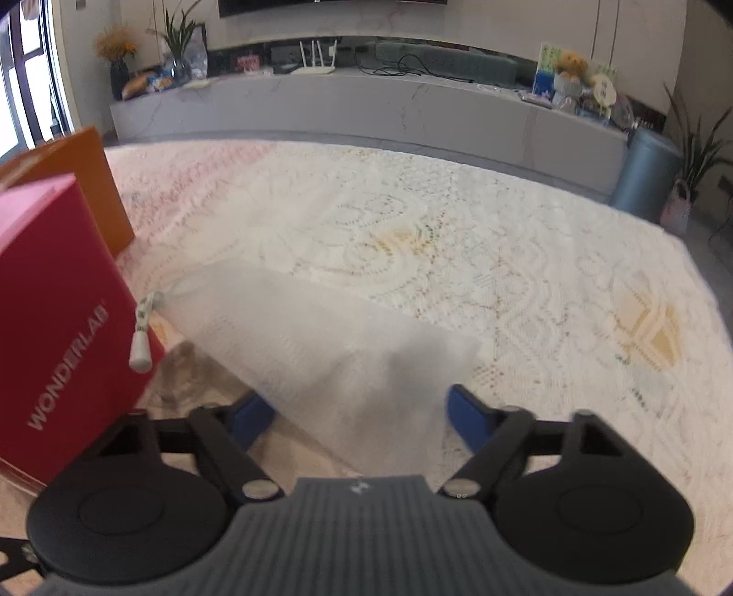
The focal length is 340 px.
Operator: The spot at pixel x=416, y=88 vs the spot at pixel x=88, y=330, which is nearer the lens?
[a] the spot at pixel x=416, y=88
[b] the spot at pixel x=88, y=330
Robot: b
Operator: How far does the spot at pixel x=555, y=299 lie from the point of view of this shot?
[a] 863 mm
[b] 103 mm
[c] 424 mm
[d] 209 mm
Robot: d
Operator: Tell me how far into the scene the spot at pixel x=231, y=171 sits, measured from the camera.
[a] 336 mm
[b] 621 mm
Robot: a
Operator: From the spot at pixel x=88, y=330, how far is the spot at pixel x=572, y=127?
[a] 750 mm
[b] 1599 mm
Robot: b
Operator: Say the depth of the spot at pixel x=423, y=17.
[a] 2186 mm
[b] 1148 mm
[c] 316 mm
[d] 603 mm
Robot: b
